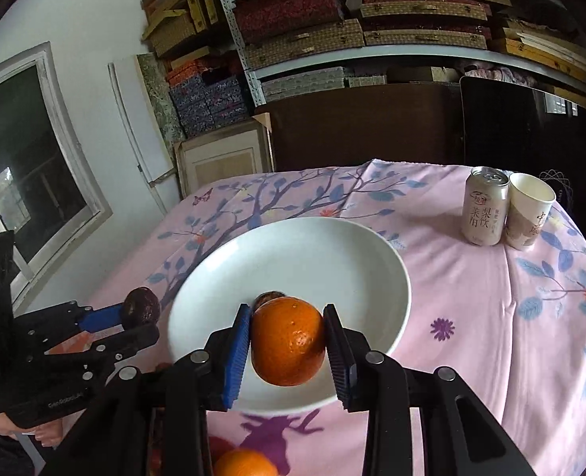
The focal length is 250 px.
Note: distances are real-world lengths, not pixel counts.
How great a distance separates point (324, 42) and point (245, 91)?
1.617ft

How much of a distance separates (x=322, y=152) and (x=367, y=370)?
3.520 ft

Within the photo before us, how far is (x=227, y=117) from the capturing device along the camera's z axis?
121.0cm

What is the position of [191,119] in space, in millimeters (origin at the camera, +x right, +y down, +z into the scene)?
(-616, -732, 1283)

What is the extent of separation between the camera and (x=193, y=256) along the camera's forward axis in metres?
0.384

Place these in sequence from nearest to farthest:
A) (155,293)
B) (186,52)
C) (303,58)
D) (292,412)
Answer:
(292,412), (155,293), (303,58), (186,52)

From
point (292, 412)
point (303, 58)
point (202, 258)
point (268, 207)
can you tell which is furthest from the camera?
point (303, 58)

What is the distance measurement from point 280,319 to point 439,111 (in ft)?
3.370

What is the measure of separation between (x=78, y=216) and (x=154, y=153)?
57.5 centimetres

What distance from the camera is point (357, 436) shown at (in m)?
0.135

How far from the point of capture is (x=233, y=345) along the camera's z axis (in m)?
0.081

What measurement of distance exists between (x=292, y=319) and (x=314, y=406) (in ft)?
0.272

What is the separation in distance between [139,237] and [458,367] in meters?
1.454

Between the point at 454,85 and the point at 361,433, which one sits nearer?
the point at 361,433

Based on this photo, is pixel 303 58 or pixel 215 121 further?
pixel 215 121

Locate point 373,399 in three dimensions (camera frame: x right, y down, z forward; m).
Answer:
(0.024, 0.048, 0.059)

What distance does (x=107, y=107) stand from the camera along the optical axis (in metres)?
0.888

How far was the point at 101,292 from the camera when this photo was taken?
355mm

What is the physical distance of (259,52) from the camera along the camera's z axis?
0.865 meters

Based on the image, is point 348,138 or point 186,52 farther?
point 186,52

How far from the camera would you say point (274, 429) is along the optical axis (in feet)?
0.501

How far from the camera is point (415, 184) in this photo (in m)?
0.390

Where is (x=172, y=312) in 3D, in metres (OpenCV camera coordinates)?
(-0.135, 0.082, 0.241)
